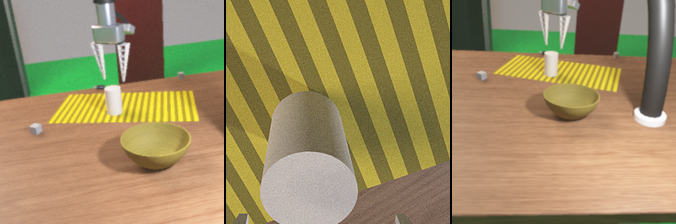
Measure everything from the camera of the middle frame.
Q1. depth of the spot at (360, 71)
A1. About 9.6 in.

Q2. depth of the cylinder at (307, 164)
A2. About 6.8 in.

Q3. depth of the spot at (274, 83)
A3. About 9.4 in.

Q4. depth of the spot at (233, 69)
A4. About 9.2 in.

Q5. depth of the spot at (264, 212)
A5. About 11.2 in.

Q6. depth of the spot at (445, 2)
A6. About 9.1 in.

